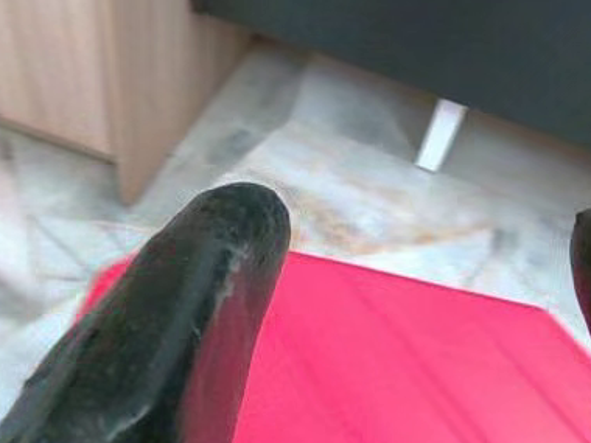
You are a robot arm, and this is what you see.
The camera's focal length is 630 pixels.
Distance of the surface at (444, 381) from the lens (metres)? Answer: 0.291 m
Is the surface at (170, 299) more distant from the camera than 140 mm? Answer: No
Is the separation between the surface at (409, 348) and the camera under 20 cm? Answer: No
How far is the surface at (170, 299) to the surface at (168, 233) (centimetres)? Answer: 1.4 cm
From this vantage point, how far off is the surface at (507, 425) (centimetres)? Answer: 28.2 cm
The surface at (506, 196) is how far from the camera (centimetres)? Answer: 95.4 cm
